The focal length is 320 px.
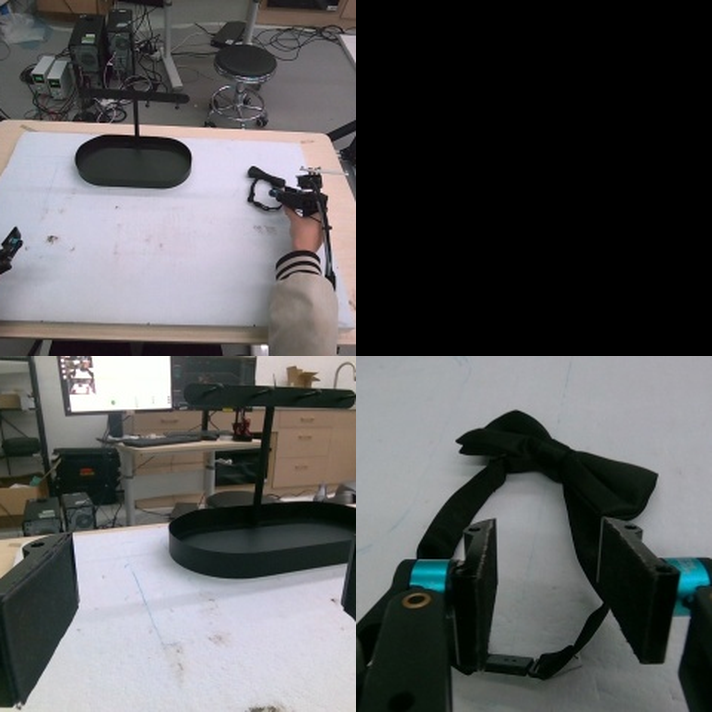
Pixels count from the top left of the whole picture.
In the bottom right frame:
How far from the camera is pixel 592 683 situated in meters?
0.115

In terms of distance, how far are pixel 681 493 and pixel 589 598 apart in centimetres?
6.6

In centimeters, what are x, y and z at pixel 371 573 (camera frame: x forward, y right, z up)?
(15.3, -8.0, -1.9)

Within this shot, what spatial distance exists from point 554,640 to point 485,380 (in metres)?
0.179

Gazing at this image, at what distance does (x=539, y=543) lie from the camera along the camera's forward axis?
0.147m

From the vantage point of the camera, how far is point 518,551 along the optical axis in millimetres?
147

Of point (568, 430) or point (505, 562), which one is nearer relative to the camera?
point (505, 562)

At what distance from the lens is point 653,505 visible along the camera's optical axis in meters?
0.149

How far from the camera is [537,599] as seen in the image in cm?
13.4

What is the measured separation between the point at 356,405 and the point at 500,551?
17.5cm

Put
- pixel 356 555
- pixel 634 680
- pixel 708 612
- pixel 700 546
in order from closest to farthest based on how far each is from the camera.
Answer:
pixel 708 612
pixel 634 680
pixel 700 546
pixel 356 555

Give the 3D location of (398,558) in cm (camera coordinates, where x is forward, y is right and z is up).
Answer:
(15.5, -6.7, -1.2)

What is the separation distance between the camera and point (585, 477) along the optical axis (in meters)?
0.142

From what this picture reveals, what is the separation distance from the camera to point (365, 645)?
0.066 meters

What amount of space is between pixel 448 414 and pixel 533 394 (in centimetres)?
5.6

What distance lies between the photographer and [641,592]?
0.252 feet

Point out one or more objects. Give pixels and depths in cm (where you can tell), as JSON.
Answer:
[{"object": "black bow tie", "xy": [558, 460]}, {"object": "little clasp", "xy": [509, 663], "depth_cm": 11.5}]

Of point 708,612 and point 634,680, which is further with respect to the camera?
point 634,680
